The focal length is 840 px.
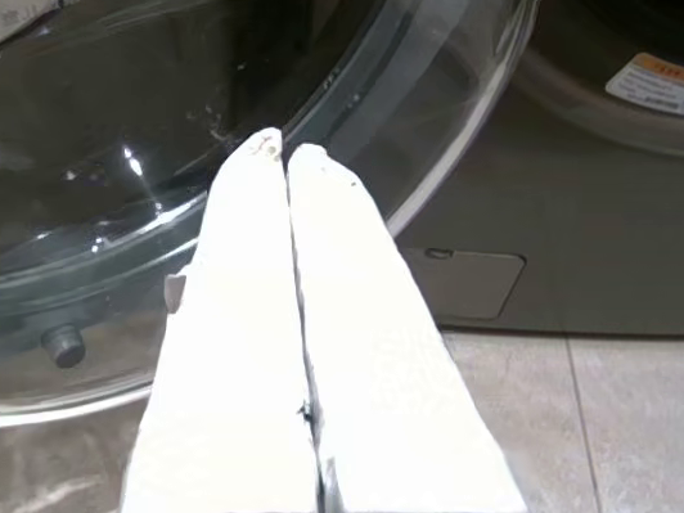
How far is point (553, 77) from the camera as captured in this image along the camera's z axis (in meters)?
0.65

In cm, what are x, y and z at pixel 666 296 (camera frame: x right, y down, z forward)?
(30.4, 3.7, 86.6)

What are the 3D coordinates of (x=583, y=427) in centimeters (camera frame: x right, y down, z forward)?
(22.7, 16.5, 86.9)

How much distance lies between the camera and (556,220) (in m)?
0.76

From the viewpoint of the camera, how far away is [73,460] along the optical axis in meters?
0.78

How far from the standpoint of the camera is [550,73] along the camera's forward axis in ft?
2.13

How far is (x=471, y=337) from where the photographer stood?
0.91m

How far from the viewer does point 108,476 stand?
0.77 m

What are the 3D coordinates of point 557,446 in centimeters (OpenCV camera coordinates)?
(20.0, 18.1, 85.2)

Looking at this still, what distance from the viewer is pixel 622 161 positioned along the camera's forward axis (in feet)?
2.29

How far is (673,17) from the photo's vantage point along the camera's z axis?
660 millimetres

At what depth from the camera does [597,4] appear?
2.044 feet
